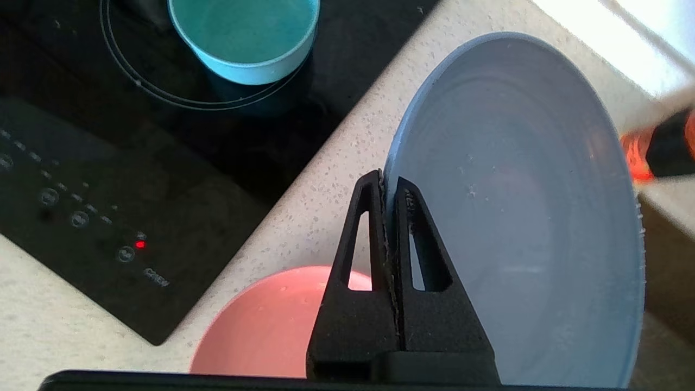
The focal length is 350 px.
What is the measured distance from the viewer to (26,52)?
29.7 centimetres

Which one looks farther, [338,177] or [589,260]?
[338,177]

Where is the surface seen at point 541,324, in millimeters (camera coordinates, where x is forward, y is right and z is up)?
(197, 108, -71)

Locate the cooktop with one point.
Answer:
(98,179)

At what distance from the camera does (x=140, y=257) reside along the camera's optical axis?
0.297 meters

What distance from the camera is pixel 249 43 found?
1.054 ft

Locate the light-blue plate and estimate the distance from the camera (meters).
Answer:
(522, 207), 0.200 meters

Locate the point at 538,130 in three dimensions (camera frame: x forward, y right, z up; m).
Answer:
(0.200, 0.107, 0.037)

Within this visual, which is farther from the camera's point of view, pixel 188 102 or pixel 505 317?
pixel 188 102

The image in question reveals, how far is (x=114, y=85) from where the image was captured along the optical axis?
30.6cm

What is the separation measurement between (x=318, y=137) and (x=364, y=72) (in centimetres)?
7.9

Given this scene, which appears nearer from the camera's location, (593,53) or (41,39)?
(41,39)

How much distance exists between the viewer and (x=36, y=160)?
0.957ft

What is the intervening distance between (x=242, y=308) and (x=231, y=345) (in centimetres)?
3.7

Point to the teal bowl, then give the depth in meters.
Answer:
(244, 38), 0.321 meters

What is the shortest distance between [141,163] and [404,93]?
0.804 feet

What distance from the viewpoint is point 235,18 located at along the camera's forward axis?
0.321m

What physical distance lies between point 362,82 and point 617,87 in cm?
27.8

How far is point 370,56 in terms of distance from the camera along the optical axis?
348mm

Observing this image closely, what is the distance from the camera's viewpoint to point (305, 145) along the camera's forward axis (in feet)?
1.077
